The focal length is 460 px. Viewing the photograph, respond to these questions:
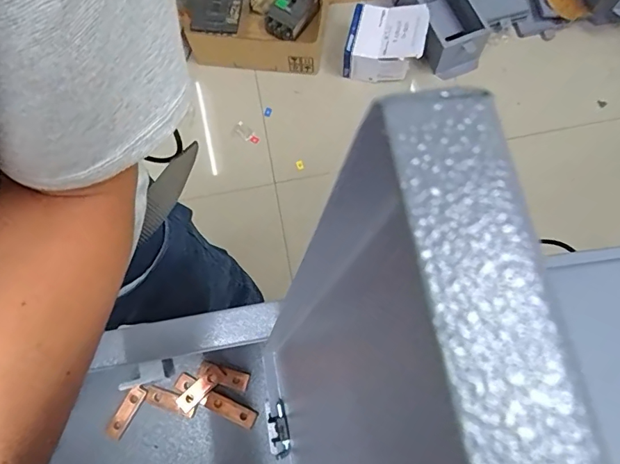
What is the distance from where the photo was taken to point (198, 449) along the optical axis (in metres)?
0.527

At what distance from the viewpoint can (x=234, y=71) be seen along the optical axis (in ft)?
4.646

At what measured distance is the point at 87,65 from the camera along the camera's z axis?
18.7 centimetres

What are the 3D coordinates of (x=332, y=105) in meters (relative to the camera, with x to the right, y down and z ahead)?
(0.067, -0.374, 1.364)

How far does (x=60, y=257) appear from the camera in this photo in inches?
10.40

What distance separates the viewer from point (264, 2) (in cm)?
140.7

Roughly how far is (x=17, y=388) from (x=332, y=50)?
1.386 m

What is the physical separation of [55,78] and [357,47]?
4.112ft

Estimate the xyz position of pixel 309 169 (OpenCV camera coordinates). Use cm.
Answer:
(-0.1, -18.0, 133.6)

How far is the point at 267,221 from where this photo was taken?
1.323 m

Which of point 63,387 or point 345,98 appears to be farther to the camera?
point 345,98

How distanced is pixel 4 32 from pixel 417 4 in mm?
1309

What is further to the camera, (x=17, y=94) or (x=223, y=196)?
(x=223, y=196)

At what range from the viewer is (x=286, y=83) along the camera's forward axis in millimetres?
1401

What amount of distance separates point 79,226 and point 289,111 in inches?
46.20

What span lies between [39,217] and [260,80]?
1233mm

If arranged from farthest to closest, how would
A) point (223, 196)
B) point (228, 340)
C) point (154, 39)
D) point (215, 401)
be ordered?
point (223, 196)
point (215, 401)
point (228, 340)
point (154, 39)

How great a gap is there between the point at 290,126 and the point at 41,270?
1.167 metres

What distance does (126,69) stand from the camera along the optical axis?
8.46 inches

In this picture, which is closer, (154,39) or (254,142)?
(154,39)

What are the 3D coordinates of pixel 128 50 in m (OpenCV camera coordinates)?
(-0.082, -0.082, 0.209)

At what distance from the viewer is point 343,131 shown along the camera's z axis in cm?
134.6

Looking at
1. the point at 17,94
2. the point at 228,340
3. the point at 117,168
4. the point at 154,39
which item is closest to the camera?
the point at 17,94
